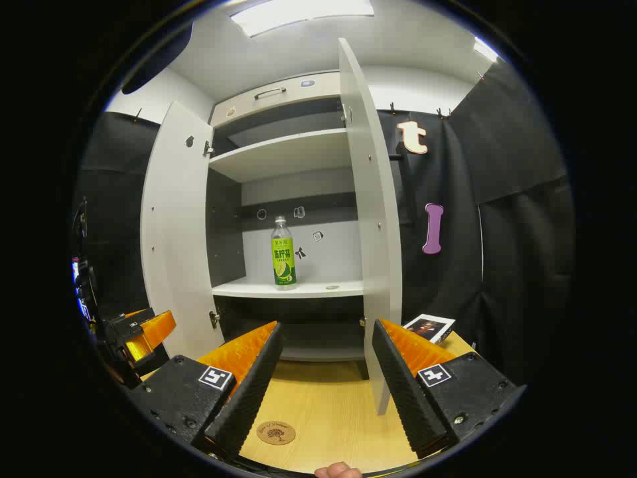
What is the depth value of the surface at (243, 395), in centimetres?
5.3 centimeters.
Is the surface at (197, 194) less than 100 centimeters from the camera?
Yes.
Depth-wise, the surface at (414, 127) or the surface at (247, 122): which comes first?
The surface at (247, 122).
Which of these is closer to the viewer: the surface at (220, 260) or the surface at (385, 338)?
The surface at (385, 338).
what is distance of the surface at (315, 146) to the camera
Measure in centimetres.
51.9 centimeters.
